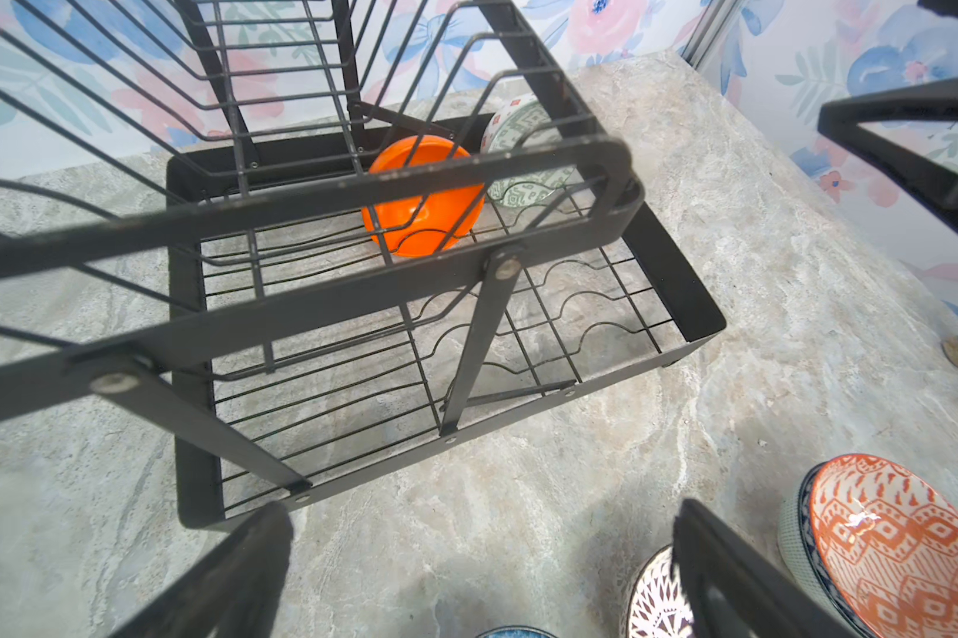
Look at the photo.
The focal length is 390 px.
Question: Report the distance the patterned bowl located at 901,563 lies ahead of the fingertips along the gripper's heading.
(A) 45.2 cm
(B) 11.4 cm
(C) 22.7 cm
Answer: B

Question: Does the robot need to move its hand up or down, as its camera sees things, to point at the patterned bowl located at 901,563?
(A) down
(B) up
Answer: A

Question: left or right of the jaws: the patterned bowl located at 901,563
(A) left
(B) right
Answer: B

